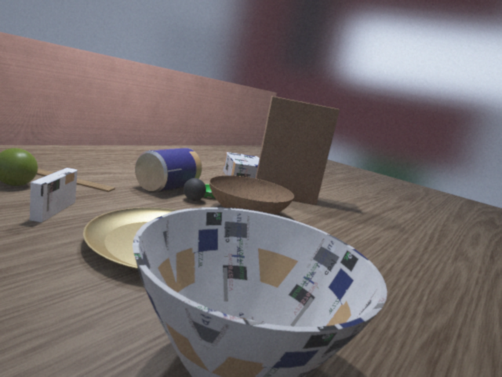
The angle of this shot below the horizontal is 15 deg.
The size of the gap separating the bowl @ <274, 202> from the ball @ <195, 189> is 14mm.
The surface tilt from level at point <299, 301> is 62 deg.
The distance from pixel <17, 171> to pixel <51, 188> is 113mm.
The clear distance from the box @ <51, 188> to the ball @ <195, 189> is 171mm.
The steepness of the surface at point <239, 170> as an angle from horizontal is 90 deg.
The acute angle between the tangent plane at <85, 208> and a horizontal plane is 0 deg.
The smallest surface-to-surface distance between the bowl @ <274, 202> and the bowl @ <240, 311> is 196mm.
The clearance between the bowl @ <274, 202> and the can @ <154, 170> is 57mm.
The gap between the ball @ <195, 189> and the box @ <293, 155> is 137mm.
